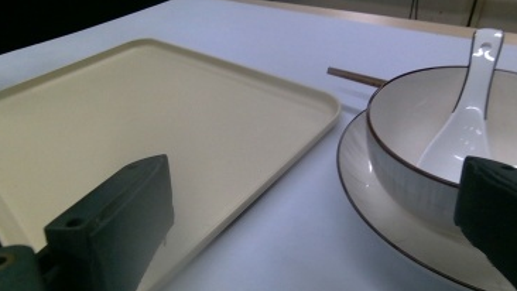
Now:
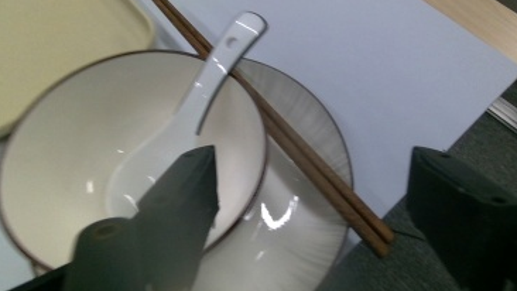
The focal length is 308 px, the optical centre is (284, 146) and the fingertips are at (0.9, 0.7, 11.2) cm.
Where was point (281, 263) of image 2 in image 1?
out of view
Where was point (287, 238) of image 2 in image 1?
out of view
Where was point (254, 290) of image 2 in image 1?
out of view
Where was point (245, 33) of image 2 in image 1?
[492, 38]
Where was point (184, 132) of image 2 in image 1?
[472, 120]
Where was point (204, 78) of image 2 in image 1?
[474, 73]
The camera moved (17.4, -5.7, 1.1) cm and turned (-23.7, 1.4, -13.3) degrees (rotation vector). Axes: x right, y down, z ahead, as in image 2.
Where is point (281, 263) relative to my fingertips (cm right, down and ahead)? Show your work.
Match in image 1: out of view, so can't triangulate
Depth ≈ 17.6 cm
Right of the camera = (x − centre x) × depth / focal length = (281 − 284) × 17.6 / 308 = -0.2 cm
Down from the camera = (y − centre y) × depth / focal length = (263 − 146) × 17.6 / 308 = 6.7 cm
Offset = (right, down, depth) − fingertips = (-0.2, 6.7, 17.6) − (0.9, 0.7, 11.2) = (-1.1, 6.0, 6.4) cm
Between the fingers? no
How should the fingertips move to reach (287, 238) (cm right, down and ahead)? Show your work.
Match in image 1: out of view, so can't triangulate
Depth ≈ 18.3 cm
Right of the camera = (x − centre x) × depth / focal length = (287 − 284) × 18.3 / 308 = 0.2 cm
Down from the camera = (y − centre y) × depth / focal length = (238 − 146) × 18.3 / 308 = 5.5 cm
Offset = (right, down, depth) − fingertips = (0.2, 5.5, 18.3) − (0.9, 0.7, 11.2) = (-0.7, 4.8, 7.1) cm
Between the fingers? no
